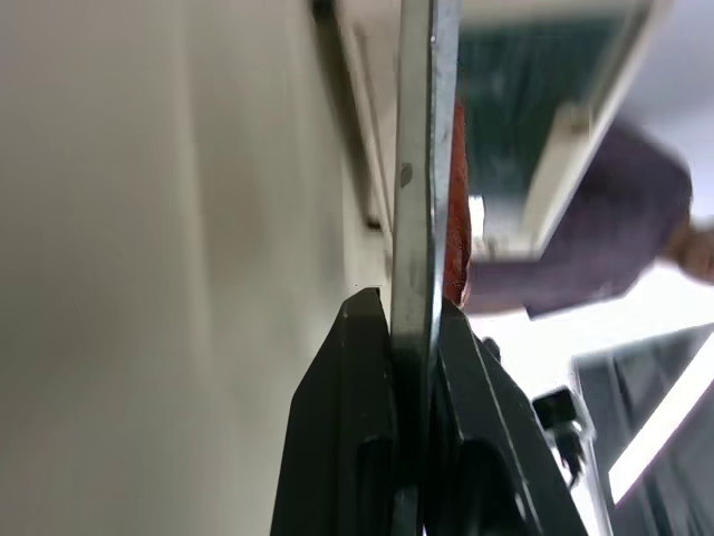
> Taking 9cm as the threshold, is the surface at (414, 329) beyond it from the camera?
No.
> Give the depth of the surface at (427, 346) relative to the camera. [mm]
63mm.
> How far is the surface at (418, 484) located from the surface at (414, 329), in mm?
22mm.
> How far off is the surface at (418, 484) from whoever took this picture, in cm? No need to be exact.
6cm.
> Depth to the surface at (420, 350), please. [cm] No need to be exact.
6cm.
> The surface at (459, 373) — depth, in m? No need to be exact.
0.06m.
